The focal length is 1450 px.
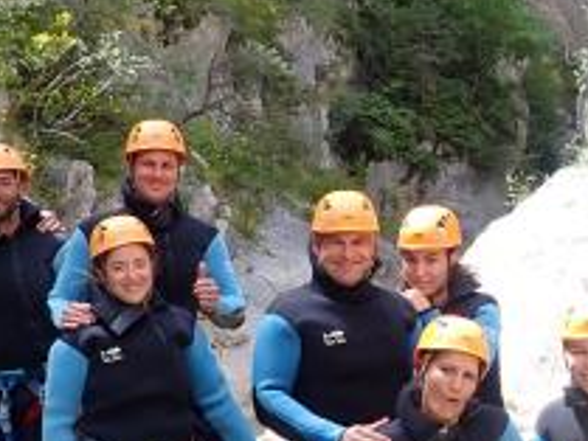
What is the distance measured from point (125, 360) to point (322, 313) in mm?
773

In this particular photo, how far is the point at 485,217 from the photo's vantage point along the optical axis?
31997mm

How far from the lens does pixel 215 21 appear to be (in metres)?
26.5

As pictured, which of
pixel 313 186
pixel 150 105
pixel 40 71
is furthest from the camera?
pixel 313 186

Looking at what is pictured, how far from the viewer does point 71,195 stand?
53.3 ft

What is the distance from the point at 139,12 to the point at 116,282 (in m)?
18.2

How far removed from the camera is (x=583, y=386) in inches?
197

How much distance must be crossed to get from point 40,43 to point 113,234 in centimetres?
1056

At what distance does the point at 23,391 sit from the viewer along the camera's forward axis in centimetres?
626

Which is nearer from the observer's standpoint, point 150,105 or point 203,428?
point 203,428

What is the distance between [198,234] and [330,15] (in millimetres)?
25418

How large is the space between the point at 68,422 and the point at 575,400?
1902 mm

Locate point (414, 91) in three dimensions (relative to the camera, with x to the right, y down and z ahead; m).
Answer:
(2.71, -2.89, 32.36)

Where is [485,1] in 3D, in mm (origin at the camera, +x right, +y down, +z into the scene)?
(4439, -5074, 33496)

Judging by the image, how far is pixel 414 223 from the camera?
5.70 metres

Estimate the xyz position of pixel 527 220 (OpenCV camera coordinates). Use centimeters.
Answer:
(284, 0, 1745)

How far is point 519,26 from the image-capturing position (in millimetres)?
33405

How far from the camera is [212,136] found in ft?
82.5

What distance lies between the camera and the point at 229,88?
27.1 meters

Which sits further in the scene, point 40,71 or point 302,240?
point 302,240

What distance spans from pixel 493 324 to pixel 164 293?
4.78 feet

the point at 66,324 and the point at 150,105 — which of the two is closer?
the point at 66,324

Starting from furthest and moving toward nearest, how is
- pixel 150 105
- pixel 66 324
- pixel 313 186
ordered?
1. pixel 313 186
2. pixel 150 105
3. pixel 66 324
